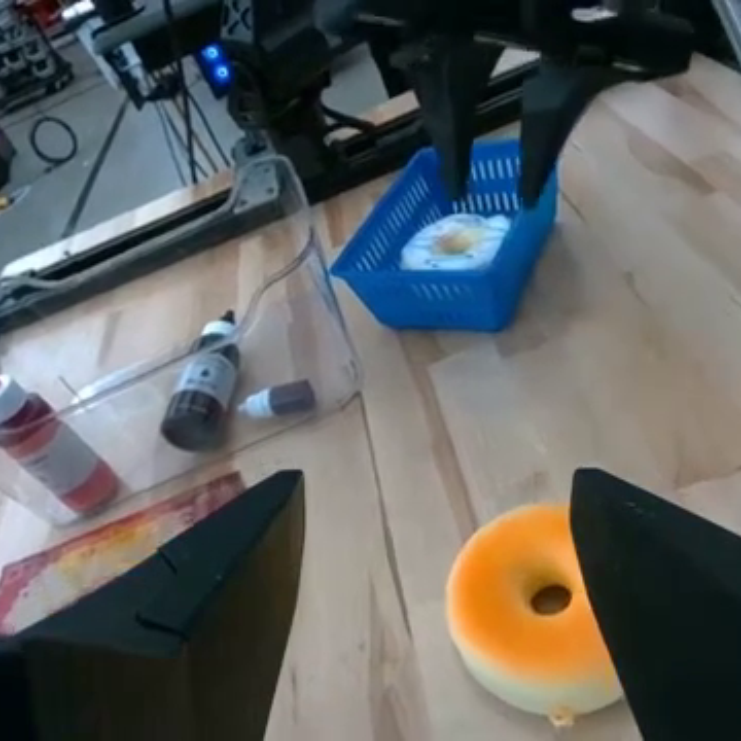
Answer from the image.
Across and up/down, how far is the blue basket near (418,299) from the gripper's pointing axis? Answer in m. 0.012 meters to the right, 0.040 meters down.
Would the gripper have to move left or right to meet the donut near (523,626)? Right.
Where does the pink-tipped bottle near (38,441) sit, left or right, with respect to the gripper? Left.
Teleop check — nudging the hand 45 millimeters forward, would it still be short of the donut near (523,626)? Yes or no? Yes.
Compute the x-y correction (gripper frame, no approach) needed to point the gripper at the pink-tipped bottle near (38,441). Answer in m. 0.203 meters to the left, 0.106 meters down.
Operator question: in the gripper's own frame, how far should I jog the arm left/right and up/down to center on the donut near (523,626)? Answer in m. 0.043 meters to the right, 0.117 meters down.
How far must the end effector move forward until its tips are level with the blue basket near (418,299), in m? Approximately 0.306 meters.
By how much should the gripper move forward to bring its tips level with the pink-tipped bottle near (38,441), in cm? Approximately 24.0 centimeters.
